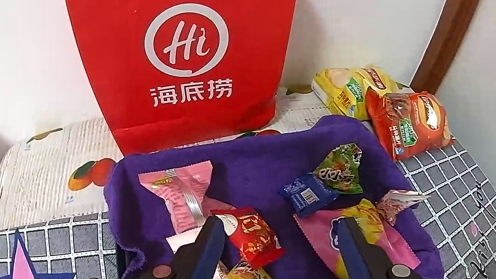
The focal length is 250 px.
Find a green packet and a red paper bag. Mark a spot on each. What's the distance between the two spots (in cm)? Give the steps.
Green packet: at (338, 169), depth ≈ 29.8 cm
Red paper bag: at (181, 17), depth ≈ 19.3 cm
Offset across the image ≈ 21.6 cm
Depth offset = 29.8 − 19.3 = 10.5 cm
Distance = √(offset across the image² + depth offset²) = √(21.6² + 10.5²) = 24.0 cm
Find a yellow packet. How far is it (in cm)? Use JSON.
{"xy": [341, 90], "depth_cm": 39.5}
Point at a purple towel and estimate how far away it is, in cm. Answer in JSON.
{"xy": [252, 167], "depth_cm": 31.5}
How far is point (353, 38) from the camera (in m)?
0.442
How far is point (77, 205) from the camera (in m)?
0.244
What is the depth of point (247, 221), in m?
0.245
